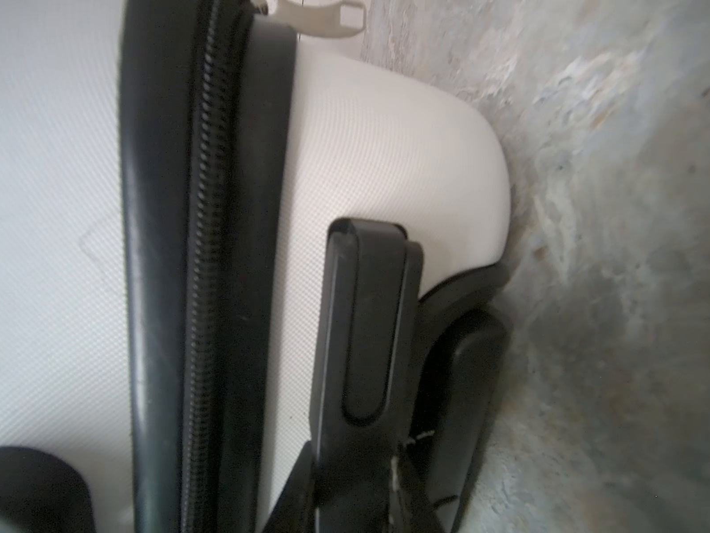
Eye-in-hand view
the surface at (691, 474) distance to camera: 65mm
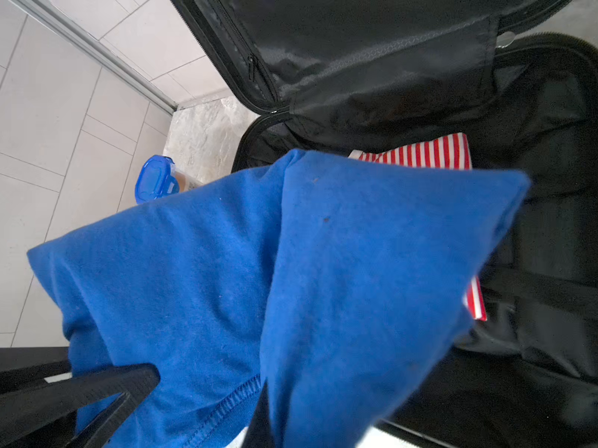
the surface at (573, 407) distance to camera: 182mm
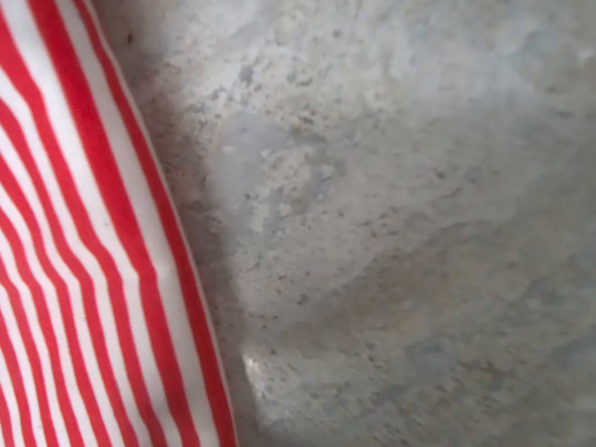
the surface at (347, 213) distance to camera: 91mm
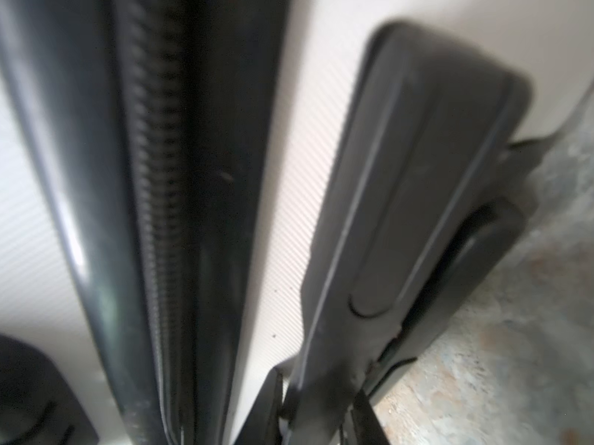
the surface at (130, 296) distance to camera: 59mm
